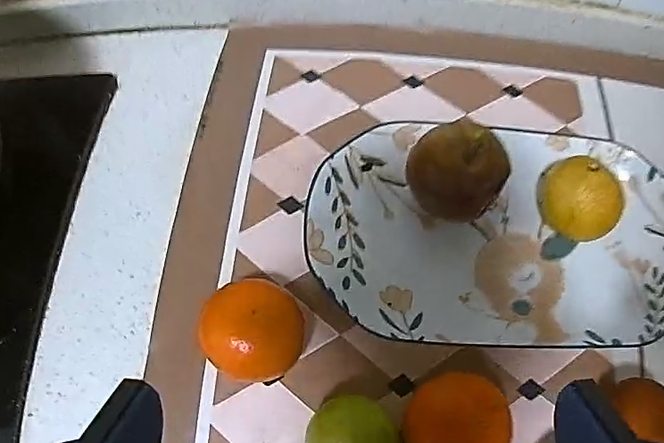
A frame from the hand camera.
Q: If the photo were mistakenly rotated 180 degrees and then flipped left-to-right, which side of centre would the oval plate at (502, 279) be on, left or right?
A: right
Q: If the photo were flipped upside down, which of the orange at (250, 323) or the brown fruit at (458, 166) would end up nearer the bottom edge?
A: the brown fruit
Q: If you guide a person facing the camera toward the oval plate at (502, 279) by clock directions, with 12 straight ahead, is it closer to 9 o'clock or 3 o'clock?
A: 9 o'clock
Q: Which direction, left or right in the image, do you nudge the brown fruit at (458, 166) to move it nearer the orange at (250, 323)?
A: left
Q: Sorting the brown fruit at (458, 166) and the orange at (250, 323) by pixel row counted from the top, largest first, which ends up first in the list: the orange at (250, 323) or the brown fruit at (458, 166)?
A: the orange
